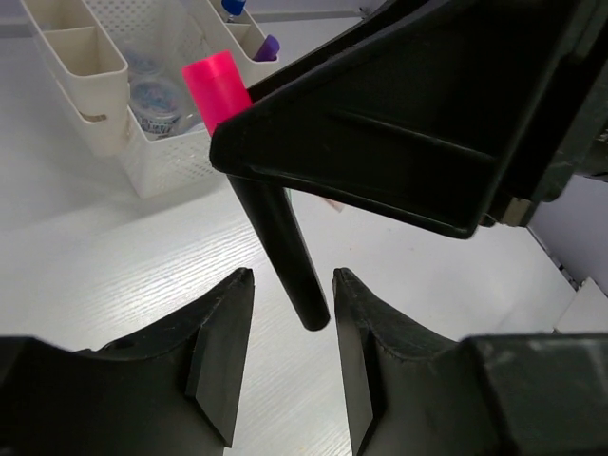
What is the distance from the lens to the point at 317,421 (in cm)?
37.7

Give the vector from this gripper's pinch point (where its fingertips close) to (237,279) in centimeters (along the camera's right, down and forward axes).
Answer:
(-1.8, -0.1, -2.4)

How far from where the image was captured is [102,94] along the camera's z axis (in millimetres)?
292

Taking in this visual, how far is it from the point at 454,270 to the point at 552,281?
0.781 ft

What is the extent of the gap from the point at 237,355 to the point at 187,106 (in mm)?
391

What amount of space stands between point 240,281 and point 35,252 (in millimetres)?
309

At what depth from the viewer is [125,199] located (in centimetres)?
39.3

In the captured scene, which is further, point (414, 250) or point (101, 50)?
point (414, 250)

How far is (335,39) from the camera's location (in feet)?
0.400

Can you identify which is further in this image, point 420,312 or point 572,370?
point 420,312

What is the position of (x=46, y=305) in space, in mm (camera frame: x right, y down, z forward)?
(-227, 63, 321)

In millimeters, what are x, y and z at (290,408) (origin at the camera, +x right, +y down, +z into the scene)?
(-17, 175, 371)

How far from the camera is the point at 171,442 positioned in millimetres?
69

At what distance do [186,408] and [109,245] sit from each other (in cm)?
34.4

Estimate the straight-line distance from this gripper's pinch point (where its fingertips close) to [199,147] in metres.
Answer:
0.266

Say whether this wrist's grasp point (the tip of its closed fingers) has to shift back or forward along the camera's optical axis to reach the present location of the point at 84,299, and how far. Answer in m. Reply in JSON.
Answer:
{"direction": "forward", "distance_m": 0.186}

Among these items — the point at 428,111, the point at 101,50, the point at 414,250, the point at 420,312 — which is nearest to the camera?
the point at 428,111

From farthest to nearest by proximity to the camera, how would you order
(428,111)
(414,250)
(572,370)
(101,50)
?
(414,250), (101,50), (428,111), (572,370)

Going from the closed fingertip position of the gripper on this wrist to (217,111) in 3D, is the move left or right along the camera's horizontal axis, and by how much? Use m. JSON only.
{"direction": "left", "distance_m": 0.019}

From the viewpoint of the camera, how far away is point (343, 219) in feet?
1.681

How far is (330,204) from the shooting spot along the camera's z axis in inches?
20.22

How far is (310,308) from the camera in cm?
13.9

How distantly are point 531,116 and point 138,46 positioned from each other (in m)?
0.474

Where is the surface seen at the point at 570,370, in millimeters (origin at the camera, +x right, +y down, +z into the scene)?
(23, 12, 33)

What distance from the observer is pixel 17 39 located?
423 millimetres

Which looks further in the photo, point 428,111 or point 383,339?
point 428,111

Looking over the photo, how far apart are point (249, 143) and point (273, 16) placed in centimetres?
66.9
